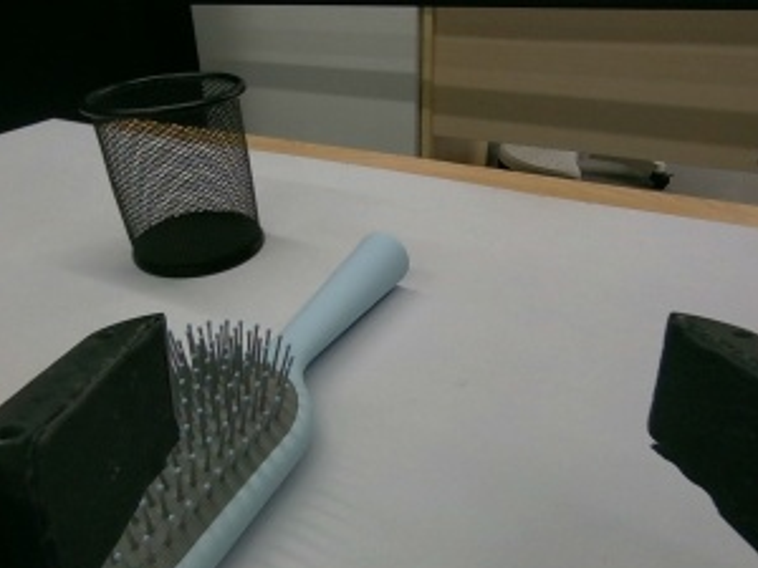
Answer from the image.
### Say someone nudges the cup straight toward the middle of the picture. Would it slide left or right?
right

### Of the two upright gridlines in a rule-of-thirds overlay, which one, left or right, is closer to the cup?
left

